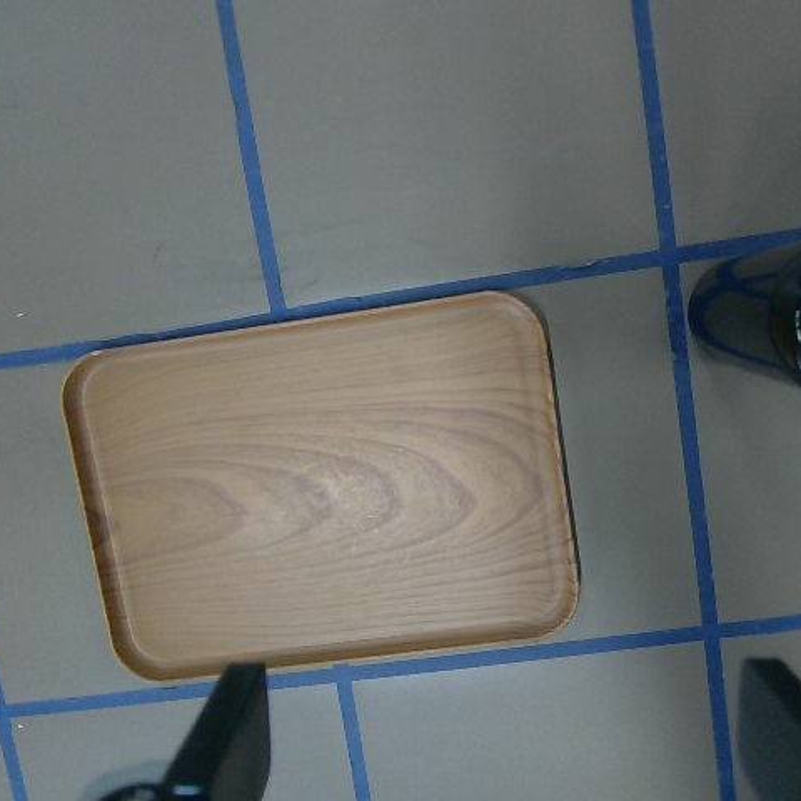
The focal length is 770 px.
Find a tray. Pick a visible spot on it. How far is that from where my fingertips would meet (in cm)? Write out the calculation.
Where the fingertips would meet: at (498, 680), depth ≈ 16.0 cm
Tray: at (327, 488), depth ≈ 49.6 cm
Ahead = object depth - fingertip depth = 49.6 - 16.0 = 33.6 cm
Right of the fingertips ≈ -8.5 cm
Down from the fingertips ≈ -0.1 cm
Distance = √(ahead² + right² + down²) = √(33.6² + (-8.5)² + (-0.1)²) = 34.7 cm
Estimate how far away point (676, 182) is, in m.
0.460
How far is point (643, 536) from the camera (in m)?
0.491
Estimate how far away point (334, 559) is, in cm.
50.3
